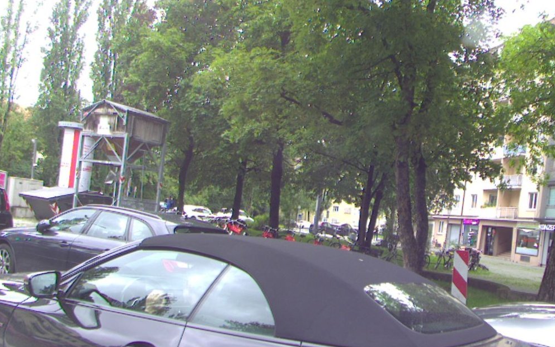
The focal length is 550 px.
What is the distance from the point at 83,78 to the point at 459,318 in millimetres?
70178

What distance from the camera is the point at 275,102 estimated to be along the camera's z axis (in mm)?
13458

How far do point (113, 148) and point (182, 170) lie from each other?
31.0ft

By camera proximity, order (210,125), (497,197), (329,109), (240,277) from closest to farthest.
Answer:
(240,277) < (329,109) < (210,125) < (497,197)

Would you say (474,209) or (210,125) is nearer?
(210,125)

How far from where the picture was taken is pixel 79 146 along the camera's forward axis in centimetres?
2774

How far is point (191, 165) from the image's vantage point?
3188cm

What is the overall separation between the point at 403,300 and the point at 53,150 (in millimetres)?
69992

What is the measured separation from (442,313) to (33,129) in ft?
251

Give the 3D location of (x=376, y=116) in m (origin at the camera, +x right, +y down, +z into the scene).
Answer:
(2.32, -1.27, 12.84)

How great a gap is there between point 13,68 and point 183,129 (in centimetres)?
4302

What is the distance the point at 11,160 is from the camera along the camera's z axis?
68038mm

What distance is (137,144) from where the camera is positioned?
20118mm

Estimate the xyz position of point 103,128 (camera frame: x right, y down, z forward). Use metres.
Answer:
(-5.88, -1.41, 20.06)

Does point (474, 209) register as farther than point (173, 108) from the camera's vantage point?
Yes

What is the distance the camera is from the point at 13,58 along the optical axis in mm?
62740

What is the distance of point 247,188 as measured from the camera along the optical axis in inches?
1409

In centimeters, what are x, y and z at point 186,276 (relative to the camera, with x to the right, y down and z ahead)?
(-48, 54, 300)

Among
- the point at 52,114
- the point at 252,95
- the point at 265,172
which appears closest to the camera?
the point at 252,95

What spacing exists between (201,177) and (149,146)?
13.9 metres

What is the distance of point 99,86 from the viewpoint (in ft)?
230

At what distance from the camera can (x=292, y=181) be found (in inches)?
1437

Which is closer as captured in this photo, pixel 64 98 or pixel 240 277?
pixel 240 277
